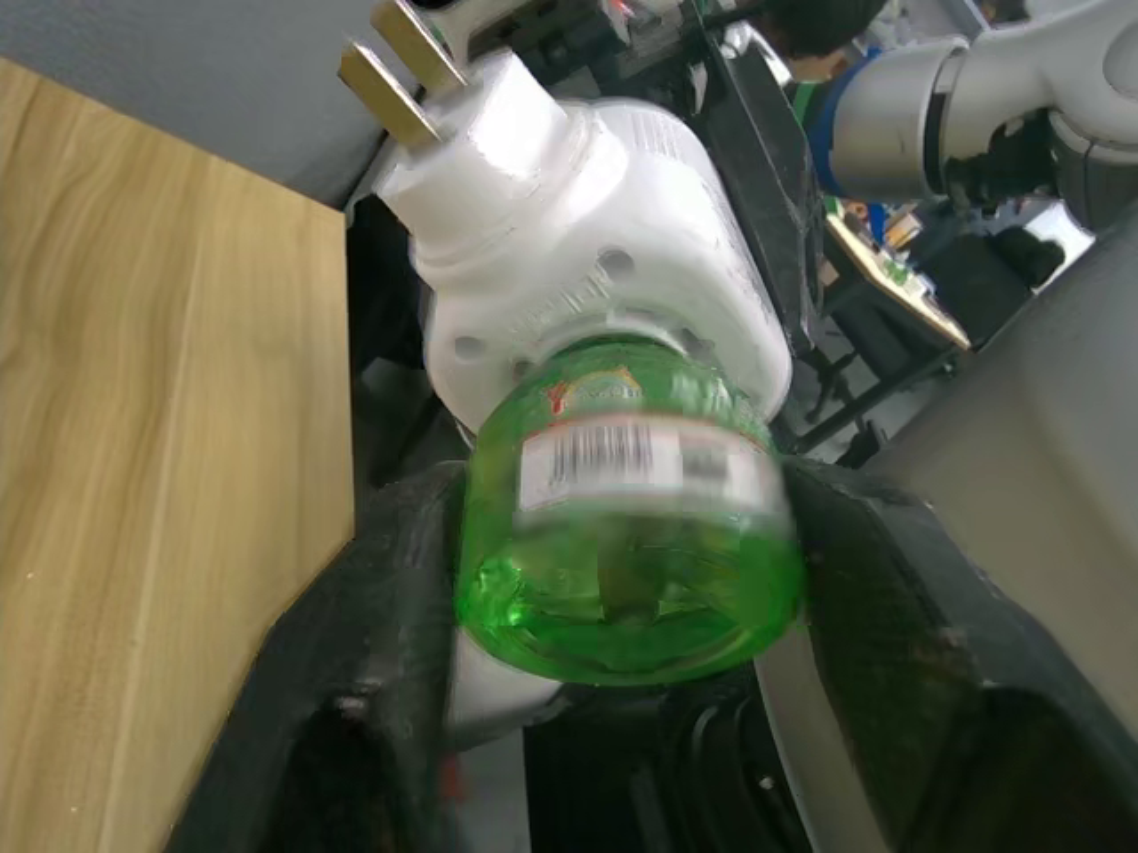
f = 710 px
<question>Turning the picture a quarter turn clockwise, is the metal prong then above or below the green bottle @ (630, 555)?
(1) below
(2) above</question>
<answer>2</answer>
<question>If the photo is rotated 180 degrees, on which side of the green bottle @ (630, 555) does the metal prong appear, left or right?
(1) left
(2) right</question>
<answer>2</answer>
